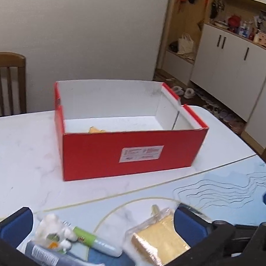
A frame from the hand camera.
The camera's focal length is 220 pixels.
Question: What's the z-distance of the grey tube at (53, 257) from the camera (cm)?
Answer: It's 20.7cm away.

Question: Checking: how far is point (192, 93) from my camera right now (cm)?
Answer: It's about 274.5cm away.

Question: What depth does the camera see the green-and-white tube at (97, 243) at (cm)?
Answer: Roughly 28.4cm.

Question: camera distance: the red open shoebox at (130, 152) less than point (251, 78)? Reply YES or NO.
Answer: YES

Question: Estimate, in the real 3D scene, the distance from the red open shoebox at (130, 152) to point (158, 243). Use cm.
Answer: About 16.6cm.

Question: 70cm — is point (149, 24) closer than that to the camera? Reply YES or NO.
Answer: NO

Question: Checking: how far is point (81, 102) from my camera right now (cm)?
Answer: Roughly 53.2cm from the viewpoint.

Question: the camera and point (158, 243) more than 10cm apart? Reply YES or NO.
Answer: YES

